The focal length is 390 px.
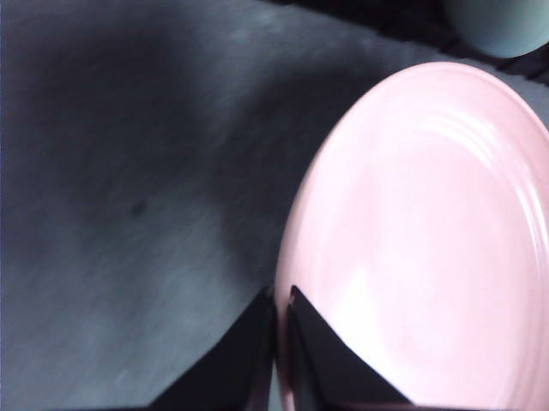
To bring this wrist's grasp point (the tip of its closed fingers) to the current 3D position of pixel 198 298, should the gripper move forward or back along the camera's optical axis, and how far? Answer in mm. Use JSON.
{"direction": "forward", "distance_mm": 64}

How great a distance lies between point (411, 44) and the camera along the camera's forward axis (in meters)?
0.27

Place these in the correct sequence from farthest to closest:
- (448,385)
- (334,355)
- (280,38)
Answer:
(280,38) > (448,385) > (334,355)

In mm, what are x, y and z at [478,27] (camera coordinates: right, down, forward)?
(107, -97, 212)

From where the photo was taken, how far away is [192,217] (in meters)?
0.19

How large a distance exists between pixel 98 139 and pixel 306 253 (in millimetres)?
103

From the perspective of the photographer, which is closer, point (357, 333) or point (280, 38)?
point (357, 333)

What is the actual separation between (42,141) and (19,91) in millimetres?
22

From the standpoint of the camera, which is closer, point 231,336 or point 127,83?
point 231,336

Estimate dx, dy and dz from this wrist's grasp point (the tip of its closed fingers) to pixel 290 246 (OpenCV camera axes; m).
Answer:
(0.002, -0.015, 0.018)

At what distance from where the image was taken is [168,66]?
18.7cm

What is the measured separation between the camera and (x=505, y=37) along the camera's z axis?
7.92 inches

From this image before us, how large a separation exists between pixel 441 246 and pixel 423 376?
66 mm

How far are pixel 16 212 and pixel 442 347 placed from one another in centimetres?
20.3

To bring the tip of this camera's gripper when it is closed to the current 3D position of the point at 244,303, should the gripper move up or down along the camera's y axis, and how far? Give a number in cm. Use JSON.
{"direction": "down", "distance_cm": 2.0}

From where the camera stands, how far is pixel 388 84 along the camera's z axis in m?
0.17

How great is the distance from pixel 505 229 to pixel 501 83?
8.6 cm

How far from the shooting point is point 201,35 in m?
0.20

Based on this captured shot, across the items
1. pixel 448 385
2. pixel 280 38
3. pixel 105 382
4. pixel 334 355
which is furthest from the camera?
pixel 280 38

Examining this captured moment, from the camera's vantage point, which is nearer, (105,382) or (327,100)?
(105,382)

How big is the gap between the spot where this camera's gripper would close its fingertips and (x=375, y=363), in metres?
0.07

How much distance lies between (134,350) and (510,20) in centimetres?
23.4

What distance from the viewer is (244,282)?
19.9cm

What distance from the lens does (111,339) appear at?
167 mm

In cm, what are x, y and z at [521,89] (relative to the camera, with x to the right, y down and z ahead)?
(20.8, -10.1, 33.8)

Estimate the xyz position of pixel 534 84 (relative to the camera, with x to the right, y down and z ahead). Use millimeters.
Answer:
(227, -109, 349)

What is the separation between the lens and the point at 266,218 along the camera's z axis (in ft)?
0.68
